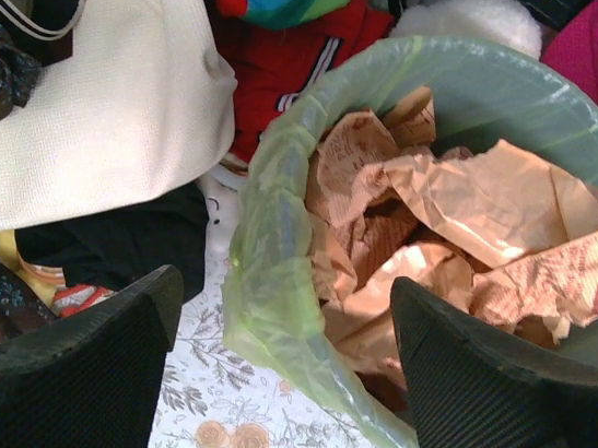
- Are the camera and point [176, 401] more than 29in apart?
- nope
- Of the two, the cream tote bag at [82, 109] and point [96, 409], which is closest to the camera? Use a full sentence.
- Of the two, the cream tote bag at [82, 109] and point [96, 409], the one nearest the camera is point [96, 409].
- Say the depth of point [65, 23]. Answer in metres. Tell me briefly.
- The camera is separated from point [65, 23] by 0.309m.
